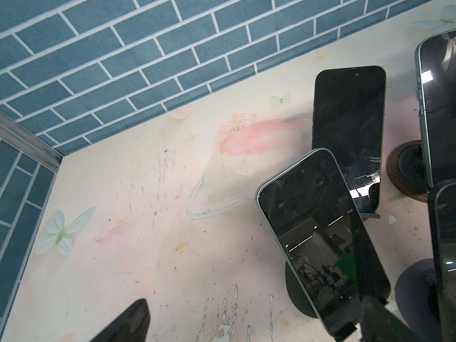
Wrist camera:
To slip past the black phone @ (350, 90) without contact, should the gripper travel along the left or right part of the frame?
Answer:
left
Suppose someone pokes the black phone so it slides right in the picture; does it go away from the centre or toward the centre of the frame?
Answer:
away from the centre
